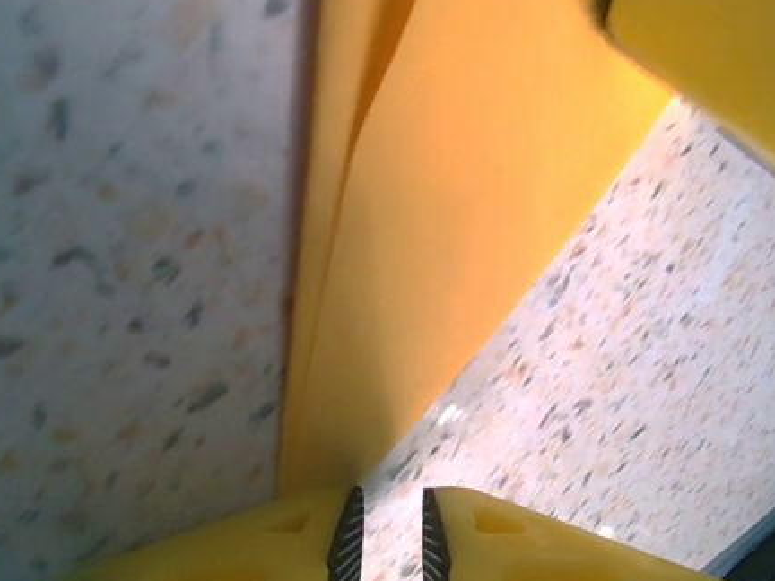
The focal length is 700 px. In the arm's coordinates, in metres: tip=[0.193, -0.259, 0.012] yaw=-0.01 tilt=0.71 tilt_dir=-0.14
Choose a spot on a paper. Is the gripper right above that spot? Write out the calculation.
Paper: pixel (415, 192)
Going straight down, the gripper lands at: (366, 498)
Offset right in the picture ≈ 0.008 m
Offset up in the picture ≈ 0.045 m
Picture right, in the arm's axes = (cos(yaw), sin(yaw)) = (cos(-0.01), sin(-0.01)) = (1.000, -0.010)
Picture up, in the arm's axes = (-sin(yaw), cos(yaw)) = (0.010, 1.000)
Move = offset right × picture right + offset up × picture up = 0.008 × (1.000, -0.010) + 0.045 × (0.010, 1.000) = (0.008, 0.045) m
New position = tip + move = (0.193, -0.259) + (0.008, 0.045) = (0.201, -0.214) m
Length of the move = √(0.008² + 0.045²) = 0.046 m
Lined up (within 0.02 m)? 0.046 ≥ 0.02, so no
